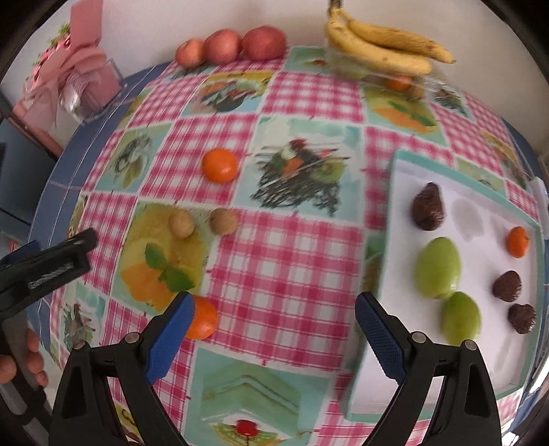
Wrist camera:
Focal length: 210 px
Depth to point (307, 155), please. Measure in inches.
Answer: Around 7.7 in
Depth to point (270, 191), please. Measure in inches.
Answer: Around 7.5 in
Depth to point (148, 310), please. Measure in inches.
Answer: Around 6.6 in
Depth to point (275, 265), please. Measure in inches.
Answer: Around 6.6 in
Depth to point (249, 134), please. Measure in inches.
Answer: Around 8.3 in
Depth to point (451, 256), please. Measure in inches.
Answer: Around 4.6 in
